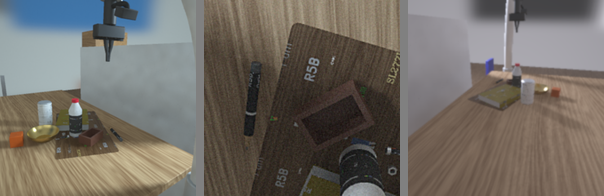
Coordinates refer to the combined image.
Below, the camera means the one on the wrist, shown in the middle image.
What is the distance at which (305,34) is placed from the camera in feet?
1.458

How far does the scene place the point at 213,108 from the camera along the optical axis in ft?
1.629

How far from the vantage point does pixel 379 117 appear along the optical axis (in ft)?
1.566

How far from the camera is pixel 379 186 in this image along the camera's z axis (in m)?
0.406
